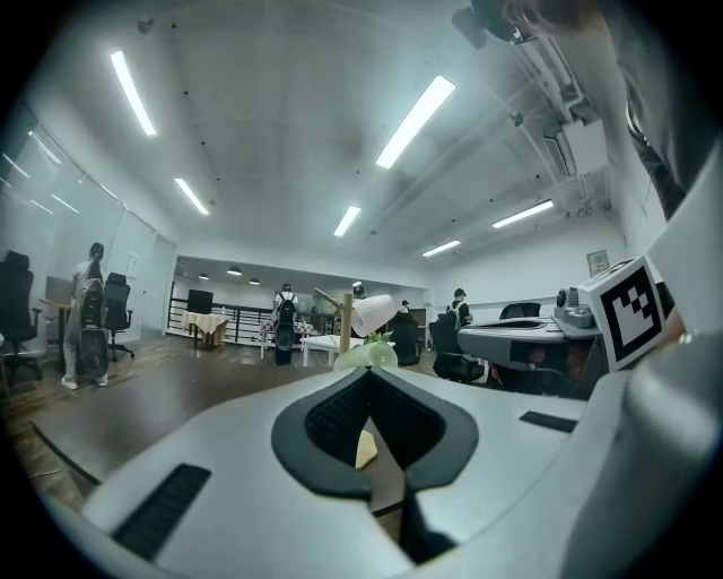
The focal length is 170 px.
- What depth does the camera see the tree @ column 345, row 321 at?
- approximately 1.1 feet
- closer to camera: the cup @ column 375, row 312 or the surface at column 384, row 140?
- the cup @ column 375, row 312
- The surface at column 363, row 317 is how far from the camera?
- approximately 1.1 feet
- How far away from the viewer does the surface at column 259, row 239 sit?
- approximately 13.5 feet
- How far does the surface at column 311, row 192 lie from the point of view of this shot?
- approximately 11.4 feet
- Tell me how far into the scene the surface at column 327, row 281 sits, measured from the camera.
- approximately 18.0 feet
